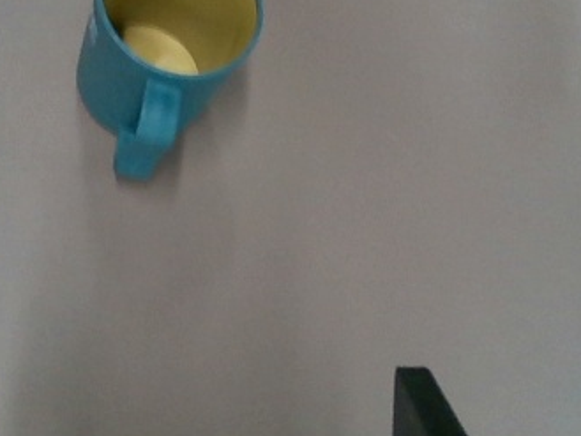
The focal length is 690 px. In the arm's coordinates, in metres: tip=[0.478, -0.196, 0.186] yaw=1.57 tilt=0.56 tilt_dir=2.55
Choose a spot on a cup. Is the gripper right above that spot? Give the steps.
Cup: pixel (173, 25)
Spot straight below the gripper: (92, 383)
Gap right in the picture ~ 0.032 m
Gap up in the picture ~ 0.188 m
Picture right, in the arm's axes = (cos(yaw), sin(yaw)) = (cos(1.57), sin(1.57)) = (0.001, 1.000)
Picture up, in the arm's axes = (-sin(yaw), cos(yaw)) = (-1.000, 0.001)
Move = gap right * picture right + gap up * picture up = 0.032 * (0.001, 1.000) + 0.188 * (-1.000, 0.001) = (-0.188, 0.032) m
Goal = tip + move = (0.478, -0.196) + (-0.188, 0.032) = (0.290, -0.164) m
Distance to move = sqrt((-0.188)**2 + 0.032**2) = 0.191 m
Lined up (within 0.02 m)? 0.191 >= 0.02, so no
